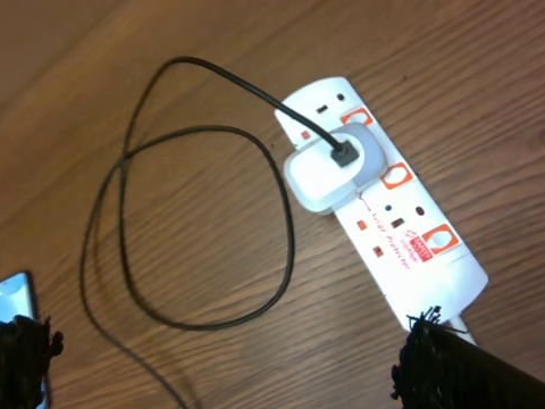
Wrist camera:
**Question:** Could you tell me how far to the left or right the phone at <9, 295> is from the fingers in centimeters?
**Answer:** left 26.7 cm

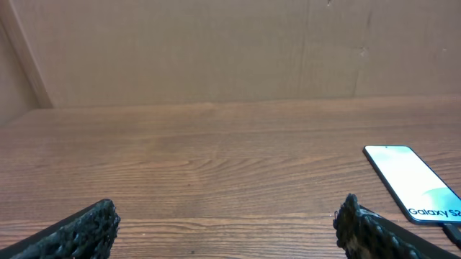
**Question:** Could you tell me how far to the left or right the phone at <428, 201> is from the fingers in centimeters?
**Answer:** right 25.1 cm

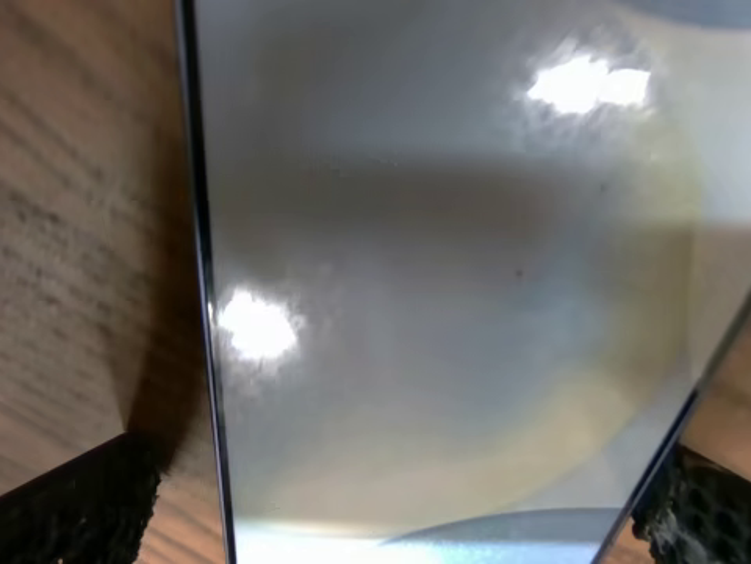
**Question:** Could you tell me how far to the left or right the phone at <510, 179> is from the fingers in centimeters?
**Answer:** right 1.6 cm

